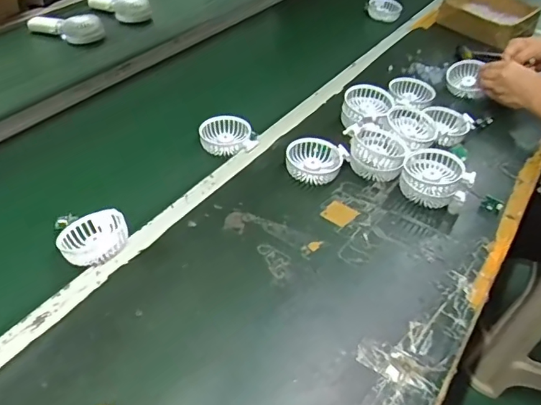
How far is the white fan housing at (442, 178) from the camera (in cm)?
77.6
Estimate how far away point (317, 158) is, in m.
0.789
